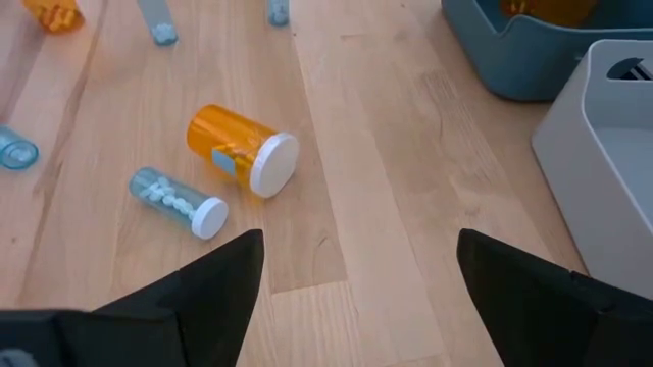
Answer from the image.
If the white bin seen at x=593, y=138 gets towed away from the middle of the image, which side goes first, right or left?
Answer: Right
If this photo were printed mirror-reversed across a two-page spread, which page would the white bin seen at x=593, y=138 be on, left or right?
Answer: Left
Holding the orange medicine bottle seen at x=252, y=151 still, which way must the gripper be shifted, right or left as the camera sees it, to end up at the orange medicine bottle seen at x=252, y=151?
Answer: Left
